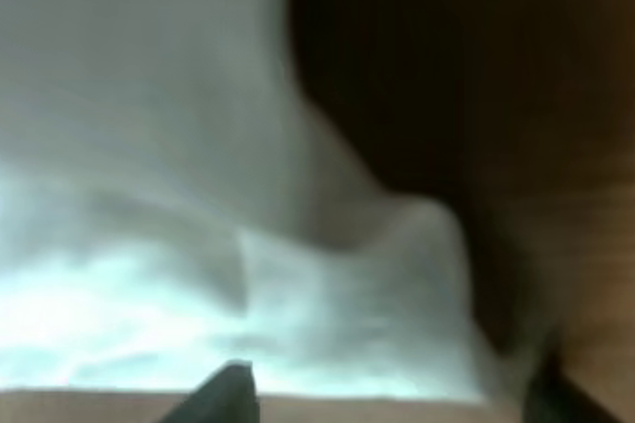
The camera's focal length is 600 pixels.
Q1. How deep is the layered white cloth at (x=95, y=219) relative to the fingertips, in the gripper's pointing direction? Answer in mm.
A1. The layered white cloth at (x=95, y=219): 32 millimeters.

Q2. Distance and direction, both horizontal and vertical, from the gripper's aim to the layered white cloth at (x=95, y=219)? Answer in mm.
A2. You'd go 58 millimeters to the left and 14 millimeters up.

